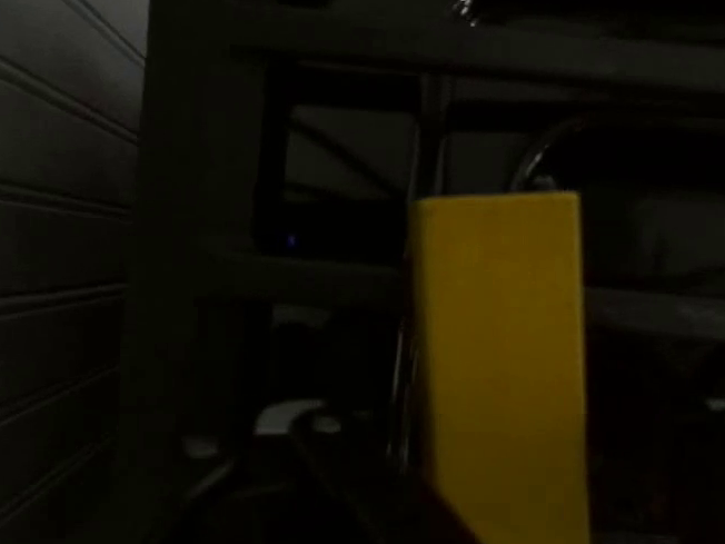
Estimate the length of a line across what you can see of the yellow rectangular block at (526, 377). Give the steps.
True size ~ 2.8 cm
Opposite edges: (421, 382), (584, 375)
Apparent size = sqrt((584 - 421)**2 + (382 - 375)**2) = 163 px
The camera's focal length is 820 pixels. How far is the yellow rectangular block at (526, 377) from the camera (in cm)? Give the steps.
Distance from the camera = focal length * true size / apparent size = 820 * 2.8 / 163 = 14.1 cm
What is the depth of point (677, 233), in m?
0.219
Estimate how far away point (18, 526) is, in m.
0.344
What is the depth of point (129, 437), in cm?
17.1
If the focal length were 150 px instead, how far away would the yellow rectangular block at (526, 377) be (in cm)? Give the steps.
Distance from the camera = focal length * true size / apparent size = 150 * 2.8 / 163 = 2.6 cm
